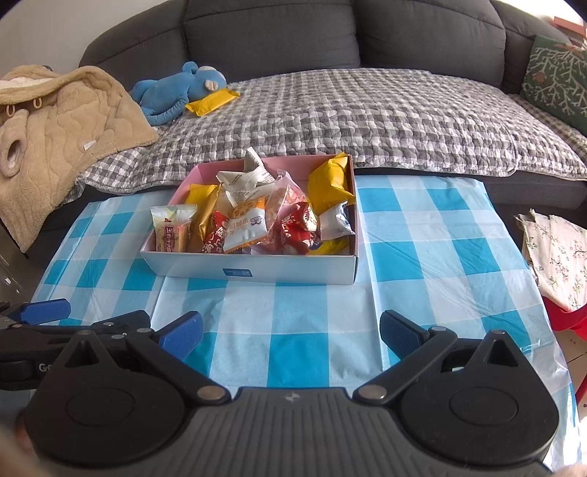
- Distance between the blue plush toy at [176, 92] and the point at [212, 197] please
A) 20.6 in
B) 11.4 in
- A
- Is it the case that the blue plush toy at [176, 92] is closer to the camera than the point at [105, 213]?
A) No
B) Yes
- A
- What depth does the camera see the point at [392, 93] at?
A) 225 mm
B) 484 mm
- B
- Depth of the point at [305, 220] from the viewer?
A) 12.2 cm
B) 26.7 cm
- B
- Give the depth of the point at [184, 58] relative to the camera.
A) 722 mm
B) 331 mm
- A
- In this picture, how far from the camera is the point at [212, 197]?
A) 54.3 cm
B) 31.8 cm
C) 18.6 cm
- B
